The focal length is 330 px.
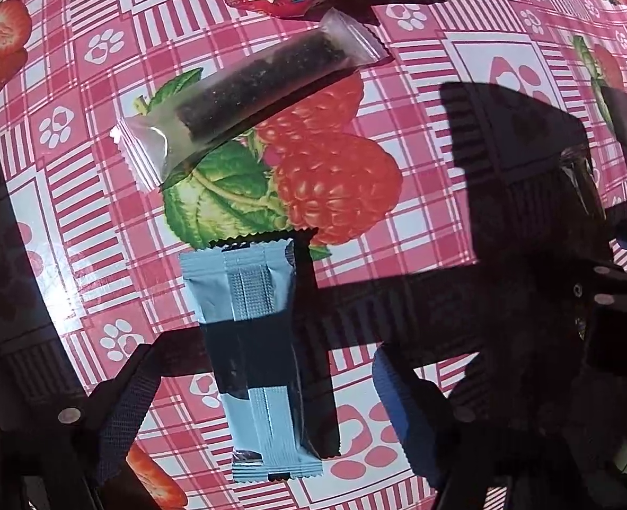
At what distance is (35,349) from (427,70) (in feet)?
0.678

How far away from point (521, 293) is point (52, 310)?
0.205 meters

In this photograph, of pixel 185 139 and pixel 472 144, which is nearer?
pixel 185 139

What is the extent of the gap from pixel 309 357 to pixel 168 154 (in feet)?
0.283

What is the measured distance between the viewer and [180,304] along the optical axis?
10.8 centimetres

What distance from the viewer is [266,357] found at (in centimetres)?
10.0

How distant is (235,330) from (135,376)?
35mm

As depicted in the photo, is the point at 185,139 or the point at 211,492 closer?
the point at 185,139

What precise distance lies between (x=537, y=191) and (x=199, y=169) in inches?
5.80

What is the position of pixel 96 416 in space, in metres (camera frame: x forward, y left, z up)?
(0.061, 0.053, -0.041)

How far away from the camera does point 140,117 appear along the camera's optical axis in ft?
0.305

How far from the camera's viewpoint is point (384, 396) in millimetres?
102

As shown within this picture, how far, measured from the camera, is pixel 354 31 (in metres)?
0.102

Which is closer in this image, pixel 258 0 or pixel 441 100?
pixel 258 0

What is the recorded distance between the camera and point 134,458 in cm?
11.1

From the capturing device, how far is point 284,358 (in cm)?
10.1

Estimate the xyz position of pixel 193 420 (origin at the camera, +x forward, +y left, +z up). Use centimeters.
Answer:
(11.3, 4.6, -6.7)

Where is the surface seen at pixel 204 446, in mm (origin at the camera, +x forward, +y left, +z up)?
(114, 43, -81)

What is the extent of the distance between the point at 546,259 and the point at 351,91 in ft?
0.388

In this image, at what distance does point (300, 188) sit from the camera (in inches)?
4.38

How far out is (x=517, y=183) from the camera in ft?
0.406
